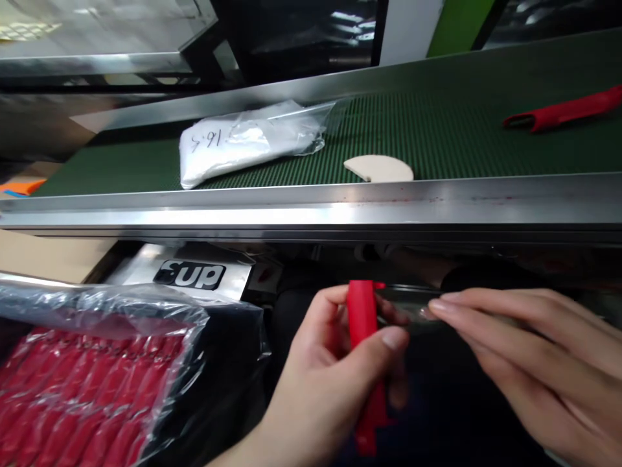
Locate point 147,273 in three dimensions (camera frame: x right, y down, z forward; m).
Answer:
(-0.401, 0.132, 0.562)

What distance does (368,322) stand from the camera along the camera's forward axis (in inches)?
5.05

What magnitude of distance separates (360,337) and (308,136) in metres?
0.328

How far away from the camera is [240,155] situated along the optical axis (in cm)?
31.6

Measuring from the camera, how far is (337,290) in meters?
0.152

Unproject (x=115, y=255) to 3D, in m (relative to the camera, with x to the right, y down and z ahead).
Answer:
(-0.530, 0.079, 0.629)

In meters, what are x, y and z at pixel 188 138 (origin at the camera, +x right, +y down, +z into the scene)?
(-0.202, -0.211, 0.372)

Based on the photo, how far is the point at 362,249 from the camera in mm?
676

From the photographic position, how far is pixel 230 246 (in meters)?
0.407

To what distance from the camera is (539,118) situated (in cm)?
21.0

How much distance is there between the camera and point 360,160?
0.259 metres

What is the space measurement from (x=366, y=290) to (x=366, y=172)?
194mm

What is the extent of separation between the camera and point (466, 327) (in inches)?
3.82

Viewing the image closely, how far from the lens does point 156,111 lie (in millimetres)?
511
